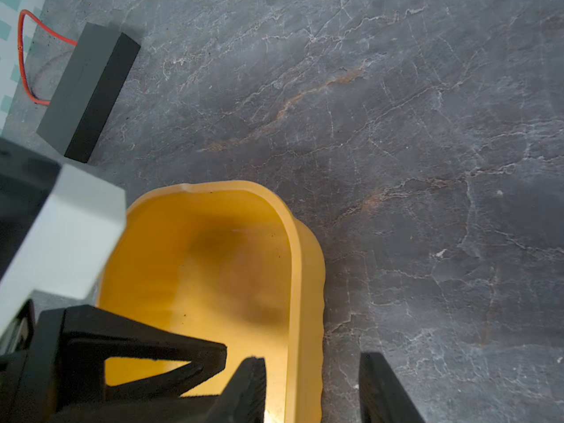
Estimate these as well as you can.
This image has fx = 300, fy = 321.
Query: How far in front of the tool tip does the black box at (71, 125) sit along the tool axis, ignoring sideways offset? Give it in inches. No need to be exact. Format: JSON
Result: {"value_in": 12}
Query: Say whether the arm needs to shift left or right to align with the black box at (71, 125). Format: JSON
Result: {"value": "left"}
